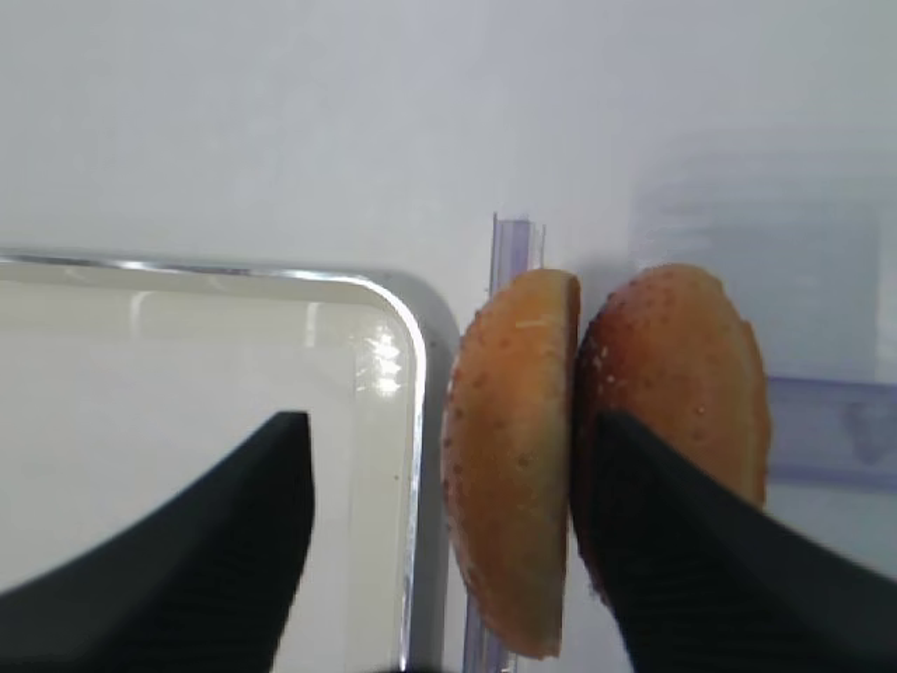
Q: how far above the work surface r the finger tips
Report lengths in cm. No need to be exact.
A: 12 centimetres
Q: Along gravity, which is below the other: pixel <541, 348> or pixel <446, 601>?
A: pixel <446, 601>
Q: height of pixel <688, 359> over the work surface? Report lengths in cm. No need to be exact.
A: 9 centimetres
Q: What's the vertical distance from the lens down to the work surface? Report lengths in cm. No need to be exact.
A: 24 centimetres
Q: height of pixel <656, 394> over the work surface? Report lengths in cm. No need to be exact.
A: 9 centimetres
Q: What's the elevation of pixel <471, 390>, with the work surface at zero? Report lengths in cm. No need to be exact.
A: 10 centimetres
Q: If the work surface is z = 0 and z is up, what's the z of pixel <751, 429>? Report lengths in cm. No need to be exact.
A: 9 centimetres
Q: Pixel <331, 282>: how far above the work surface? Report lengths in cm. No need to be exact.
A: 2 centimetres
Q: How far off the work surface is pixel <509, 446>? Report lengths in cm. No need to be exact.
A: 11 centimetres
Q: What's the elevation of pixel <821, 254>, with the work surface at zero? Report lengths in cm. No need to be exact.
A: 0 centimetres
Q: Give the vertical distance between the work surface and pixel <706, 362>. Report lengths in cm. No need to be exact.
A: 9 centimetres
